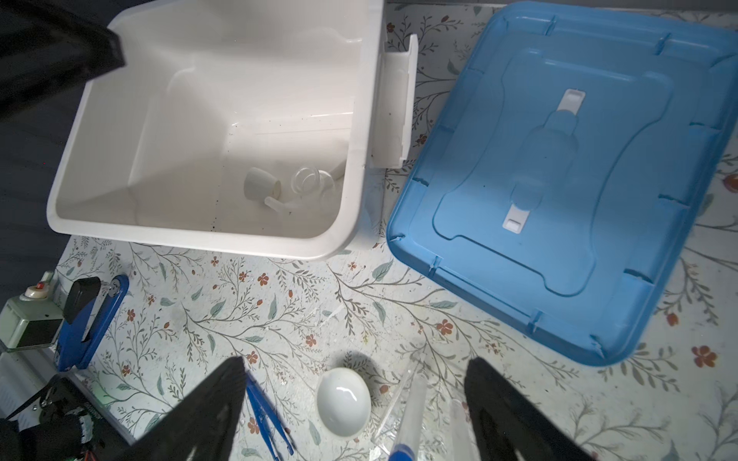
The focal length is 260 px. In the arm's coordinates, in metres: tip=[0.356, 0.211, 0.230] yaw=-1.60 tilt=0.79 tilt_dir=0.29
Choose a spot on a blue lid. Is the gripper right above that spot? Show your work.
Blue lid: pixel (559, 179)
Going straight down, the gripper lands at: (408, 323)
Gap right in the image ~ 0.168 m
Gap up in the image ~ 0.140 m
Image right, in the arm's axes = (cos(yaw), sin(yaw)) = (cos(-1.60), sin(-1.60)) = (-0.029, -1.000)
Image up, in the arm's axes = (-sin(yaw), cos(yaw)) = (1.000, -0.029)
Move = gap right * image right + gap up * image up = 0.168 * (-0.029, -1.000) + 0.140 * (1.000, -0.029) = (0.135, -0.172) m
Target = tip + move = (0.356, 0.211) + (0.135, -0.172) = (0.491, 0.039) m
Distance to move = sqrt(0.135**2 + (-0.172)**2) = 0.219 m
Lined up (within 0.02 m)? 0.219 >= 0.02, so no
